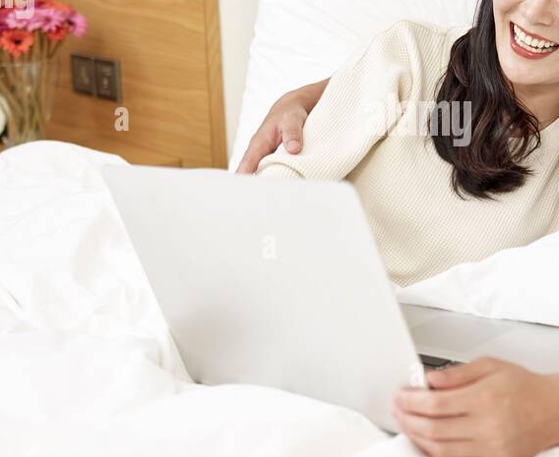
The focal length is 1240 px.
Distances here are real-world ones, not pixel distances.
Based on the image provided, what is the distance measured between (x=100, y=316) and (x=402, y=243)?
0.37 meters

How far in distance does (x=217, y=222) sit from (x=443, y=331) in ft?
0.98

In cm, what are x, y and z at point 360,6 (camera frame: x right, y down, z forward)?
(11, -32, 175)

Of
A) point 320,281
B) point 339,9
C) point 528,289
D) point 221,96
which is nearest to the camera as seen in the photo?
point 320,281

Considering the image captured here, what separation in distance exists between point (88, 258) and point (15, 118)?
3.59ft

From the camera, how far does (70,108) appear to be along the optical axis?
2657 mm

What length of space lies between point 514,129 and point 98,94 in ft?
4.23

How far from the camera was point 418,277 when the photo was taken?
145 centimetres

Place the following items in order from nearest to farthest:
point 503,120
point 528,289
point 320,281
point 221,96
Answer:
point 320,281
point 528,289
point 503,120
point 221,96

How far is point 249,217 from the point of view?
103cm

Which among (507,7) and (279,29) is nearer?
(507,7)

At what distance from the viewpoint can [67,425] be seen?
105 cm

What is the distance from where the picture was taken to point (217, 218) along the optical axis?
1059 millimetres

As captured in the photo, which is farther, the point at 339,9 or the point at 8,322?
the point at 339,9

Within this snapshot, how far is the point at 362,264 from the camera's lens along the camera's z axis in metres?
0.97

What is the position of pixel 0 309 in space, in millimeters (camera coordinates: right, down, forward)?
(-289, 83, 1345)

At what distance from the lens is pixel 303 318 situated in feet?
3.47

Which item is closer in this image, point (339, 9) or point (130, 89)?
point (339, 9)

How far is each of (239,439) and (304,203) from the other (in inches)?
7.5

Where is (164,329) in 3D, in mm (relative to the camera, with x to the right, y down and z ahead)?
(-113, 101, 1270)

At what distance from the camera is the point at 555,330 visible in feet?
3.94

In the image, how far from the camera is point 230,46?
2.27 metres
